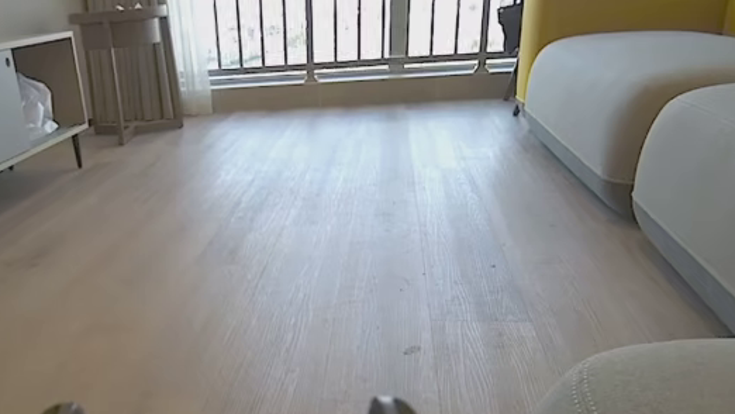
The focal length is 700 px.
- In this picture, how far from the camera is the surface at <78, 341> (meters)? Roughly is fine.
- Roughly 1.23 meters.
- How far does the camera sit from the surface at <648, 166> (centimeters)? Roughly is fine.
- Roughly 155 centimeters.
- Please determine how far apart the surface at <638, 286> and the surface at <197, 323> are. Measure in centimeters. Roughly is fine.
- Roughly 85 centimeters.
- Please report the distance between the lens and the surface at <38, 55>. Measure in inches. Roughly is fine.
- Roughly 92 inches.
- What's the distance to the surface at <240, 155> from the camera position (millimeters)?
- Roughly 2630 millimeters.
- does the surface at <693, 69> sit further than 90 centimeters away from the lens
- Yes.
